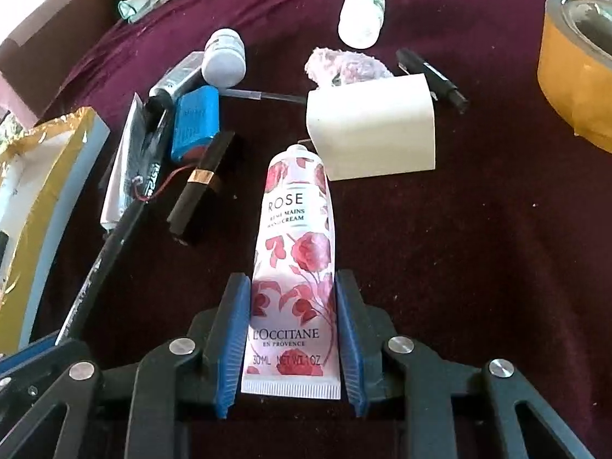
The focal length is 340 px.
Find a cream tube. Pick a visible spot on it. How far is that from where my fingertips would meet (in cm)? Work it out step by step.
Where the fingertips would meet: at (291, 290), depth ≈ 12.9 cm
Cream tube: at (292, 358), depth ≈ 10.2 cm
Forward = object depth - fingertip depth = 10.2 - 12.9 = -2.7 cm
Right of the fingertips ≈ 0.0 cm
Down from the fingertips ≈ 1.6 cm
Straight-line distance = √(forward² + right² + down²) = √((-2.7)² + 0.0² + 1.6²) = 3.1 cm
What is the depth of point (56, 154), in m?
0.326
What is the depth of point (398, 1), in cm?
25.7
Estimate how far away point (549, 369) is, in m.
0.090
